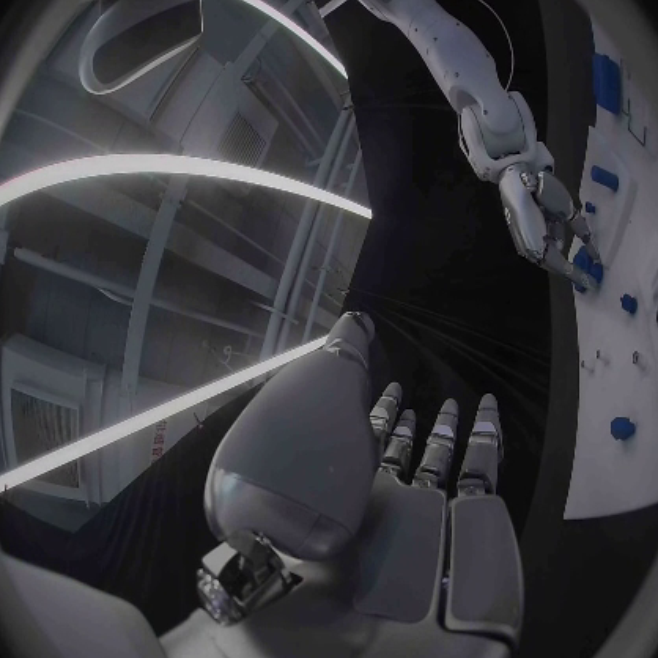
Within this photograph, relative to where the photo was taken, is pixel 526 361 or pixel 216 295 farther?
pixel 216 295

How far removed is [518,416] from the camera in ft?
2.080

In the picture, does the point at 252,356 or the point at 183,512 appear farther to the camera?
the point at 252,356

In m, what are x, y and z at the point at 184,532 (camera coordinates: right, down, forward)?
(-0.457, 0.504, 0.466)

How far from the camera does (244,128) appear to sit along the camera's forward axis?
1.955m

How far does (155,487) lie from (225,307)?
1874 millimetres

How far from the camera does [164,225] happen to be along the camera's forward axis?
1.512 meters

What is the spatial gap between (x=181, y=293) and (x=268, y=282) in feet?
3.311

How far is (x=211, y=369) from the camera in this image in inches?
93.36

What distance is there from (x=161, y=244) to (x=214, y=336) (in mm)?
1032

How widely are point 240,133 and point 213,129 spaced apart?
310 millimetres

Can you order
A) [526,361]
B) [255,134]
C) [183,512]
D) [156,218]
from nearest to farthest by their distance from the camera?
[183,512]
[526,361]
[156,218]
[255,134]

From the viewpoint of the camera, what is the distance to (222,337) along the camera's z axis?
2.350 m

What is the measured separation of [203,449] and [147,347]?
1803mm

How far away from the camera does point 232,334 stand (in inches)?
94.52

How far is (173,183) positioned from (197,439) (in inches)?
70.93

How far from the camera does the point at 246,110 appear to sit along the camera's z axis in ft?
6.261

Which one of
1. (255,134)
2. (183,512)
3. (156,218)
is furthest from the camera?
(255,134)

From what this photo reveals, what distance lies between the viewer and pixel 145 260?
1445 mm

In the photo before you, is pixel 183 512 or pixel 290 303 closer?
pixel 183 512

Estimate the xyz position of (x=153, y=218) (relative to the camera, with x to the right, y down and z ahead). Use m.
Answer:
(-1.534, -0.794, 1.438)

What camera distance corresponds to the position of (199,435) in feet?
2.642

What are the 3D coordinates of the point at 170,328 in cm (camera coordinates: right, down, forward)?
(-170.7, -2.4, 196.8)
